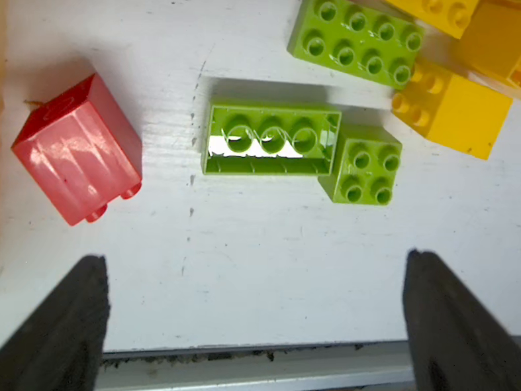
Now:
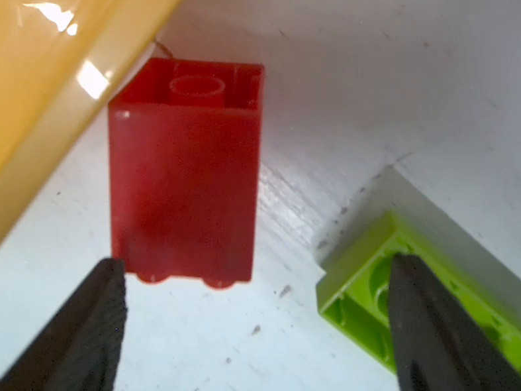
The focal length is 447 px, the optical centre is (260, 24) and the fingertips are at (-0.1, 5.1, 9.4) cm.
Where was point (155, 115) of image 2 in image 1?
[41, 137]
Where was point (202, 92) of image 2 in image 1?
[63, 108]
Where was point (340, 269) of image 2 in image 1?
[204, 145]
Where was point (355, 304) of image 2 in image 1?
[221, 155]
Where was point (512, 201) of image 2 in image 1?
[271, 48]
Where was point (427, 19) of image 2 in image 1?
out of view
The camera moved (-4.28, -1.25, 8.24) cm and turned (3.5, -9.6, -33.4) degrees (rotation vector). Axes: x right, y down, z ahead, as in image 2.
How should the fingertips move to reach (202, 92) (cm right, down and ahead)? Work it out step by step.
Same point in image 1: (63, 108)
Lens distortion: small, but non-square pixels can throw off triangulation
Depth by eye ≈ 10.4 cm
Right of the camera = (x - centre x) · depth / focal length = (202 - 260) · 10.4 / 447 = -1.3 cm
Down from the camera = (y - centre y) · depth / focal length = (92 - 24) · 10.4 / 447 = 1.6 cm
From the fingertips = (right, down, depth) - fingertips = (-1.3, 1.6, 10.4) - (-0.1, 5.1, 9.4) = (-1.2, -3.5, 1.0) cm
Between the fingers? no
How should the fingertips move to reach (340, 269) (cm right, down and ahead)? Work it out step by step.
Same point in image 1: (204, 145)
Lens distortion: small
Corrected for the turn = (204, 145) rotated by (-3.5, 9.6, 33.4) degrees = (210, 141)
Parallax in x = 210 - 340 = -130 px
Pixels from centre = 210 - 260 = -50 px
Depth = (focal length · move right - pixels from centre · move ahead) / parallax = (447 · (-4.28) - (-50) · 8.24) / (-130) = (-1913.16 - (-412)) / (-130) = -1501.16 / (-130) = 11.5 cm
Right of the camera ≈ 2.1 cm
Down from the camera ≈ 5.9 cm
From the fingertips = (right, down, depth) - fingertips = (2.1, 5.9, 11.5) - (-0.1, 5.1, 9.4) = (2.2, 0.8, 2.1) cm
Between the fingers? maybe
